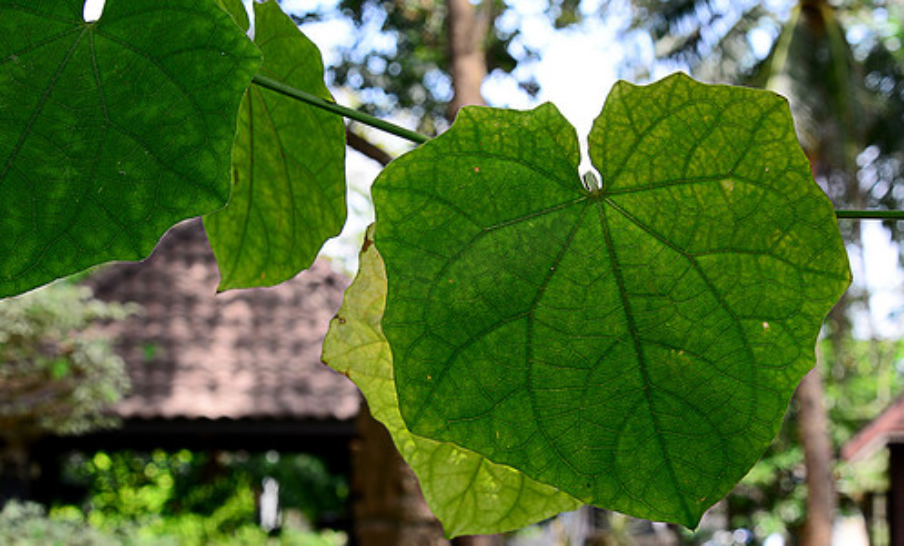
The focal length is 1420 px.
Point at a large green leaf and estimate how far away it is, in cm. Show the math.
Location: (610, 290)
Endpoints: (384, 319), (846, 261)
Size in the image = sqrt((846 - 384)^2 + (319 - 261)^2) = 466 px
Real size ≈ 11.8 cm
Distance = focal length * real size / size in the image = 1420 * 11.8 / 466 = 36.0 cm
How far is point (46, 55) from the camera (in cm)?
35.3
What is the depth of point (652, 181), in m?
0.374
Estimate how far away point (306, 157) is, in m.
0.465
